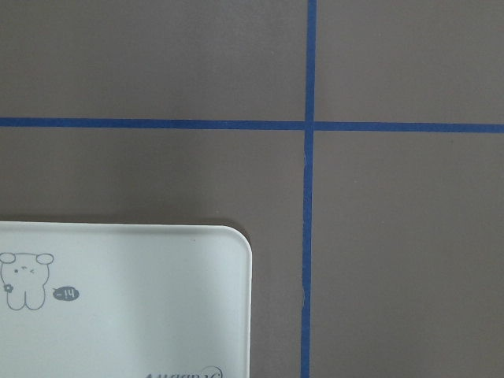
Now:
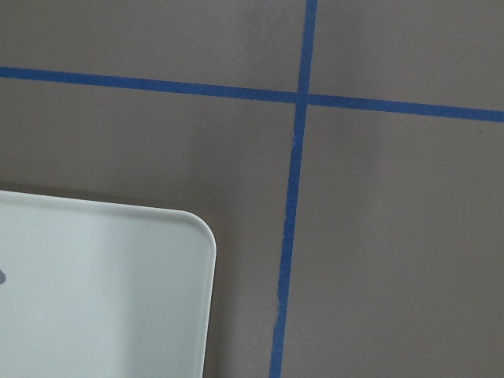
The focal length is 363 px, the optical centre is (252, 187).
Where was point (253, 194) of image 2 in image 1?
[276, 207]
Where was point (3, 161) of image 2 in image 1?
[65, 197]
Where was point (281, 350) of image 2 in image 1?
[309, 327]
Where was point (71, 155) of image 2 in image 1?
[123, 187]
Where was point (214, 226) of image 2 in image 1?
[248, 234]
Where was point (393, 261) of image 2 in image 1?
[390, 249]
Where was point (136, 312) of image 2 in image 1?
[191, 309]
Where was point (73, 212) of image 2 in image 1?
[131, 234]
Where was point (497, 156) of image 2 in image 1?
[464, 159]
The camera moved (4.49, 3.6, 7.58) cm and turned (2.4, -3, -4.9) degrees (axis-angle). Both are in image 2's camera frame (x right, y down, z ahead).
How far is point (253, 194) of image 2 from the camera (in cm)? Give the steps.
Same point in image 1: (276, 207)
Lens distortion: small
Without the rotation = (276, 207) rotated by (-2.4, 3, 4.9) degrees = (293, 225)
Shift in x = 293 - 253 = 40 px
Pixels from centre = 293 - 252 = 41 px
Depth = (focal length · move right - pixels from centre · move ahead) / shift = (363 · 4.49 - 41 · 7.58) / 40 = (1629.87 - 310.78) / 40 = 1319.09 / 40 = 33.0 cm
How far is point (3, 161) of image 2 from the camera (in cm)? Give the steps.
Same point in image 1: (65, 197)
Lens distortion: small
Without the rotation = (65, 197) rotated by (-2.4, 3, 4.9) degrees = (87, 197)
Shift in x = 87 - 3 = 84 px
Pixels from centre = 87 - 252 = -165 px
Depth = (focal length · move right - pixels from centre · move ahead) / shift = (363 · 4.49 - (-165) · 7.58) / 84 = (1629.87 - (-1250.7)) / 84 = 2880.57 / 84 = 34.3 cm
